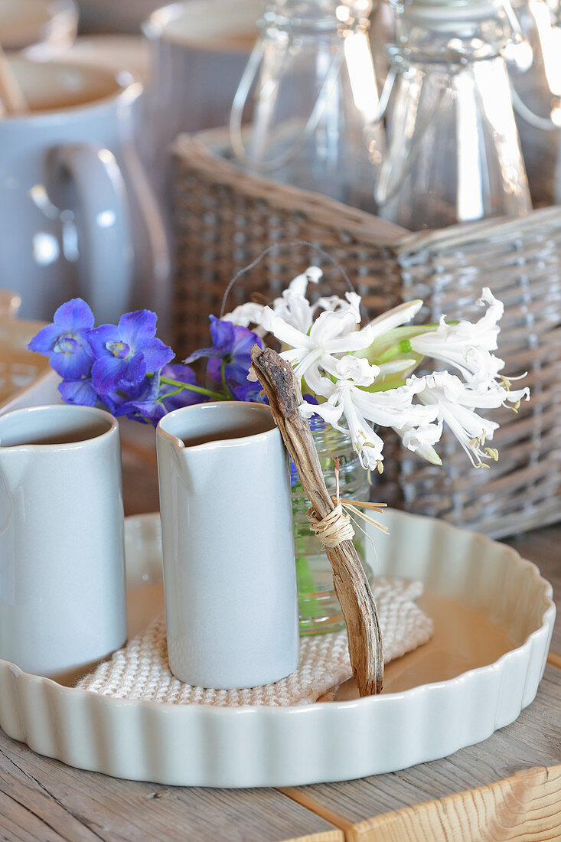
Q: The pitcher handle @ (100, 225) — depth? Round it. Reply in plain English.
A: 46 inches, roughly.
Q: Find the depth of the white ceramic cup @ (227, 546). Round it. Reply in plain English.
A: Somewhere near 32 inches.
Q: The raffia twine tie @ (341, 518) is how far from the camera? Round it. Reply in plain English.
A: Roughly 32 inches from the viewpoint.
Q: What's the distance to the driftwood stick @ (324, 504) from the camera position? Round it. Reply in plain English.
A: Somewhere near 32 inches.
